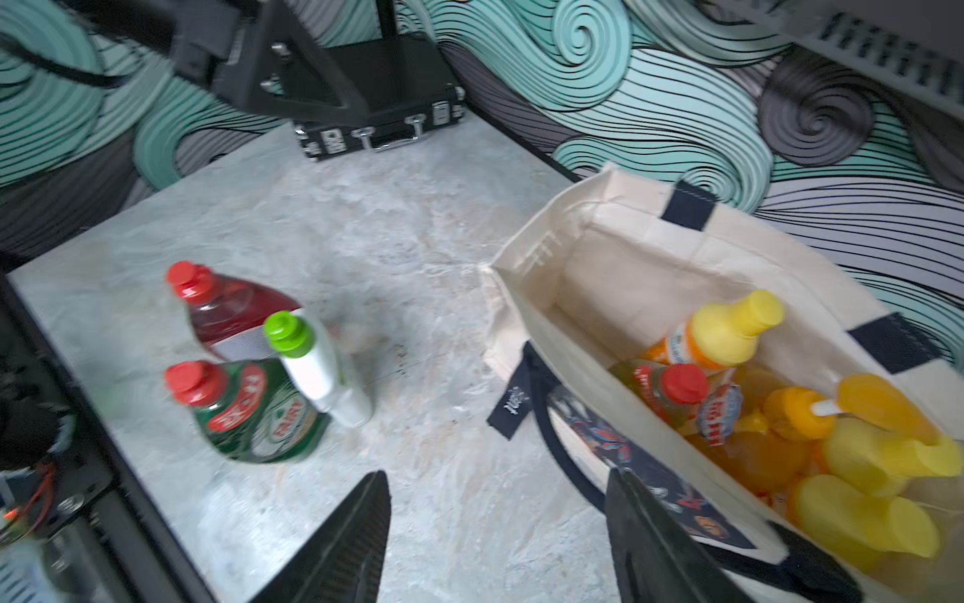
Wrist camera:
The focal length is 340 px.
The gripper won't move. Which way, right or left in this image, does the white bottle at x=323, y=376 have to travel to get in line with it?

right

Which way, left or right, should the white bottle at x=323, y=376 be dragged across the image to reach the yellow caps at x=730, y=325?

right

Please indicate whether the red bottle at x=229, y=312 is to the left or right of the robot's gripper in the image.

left

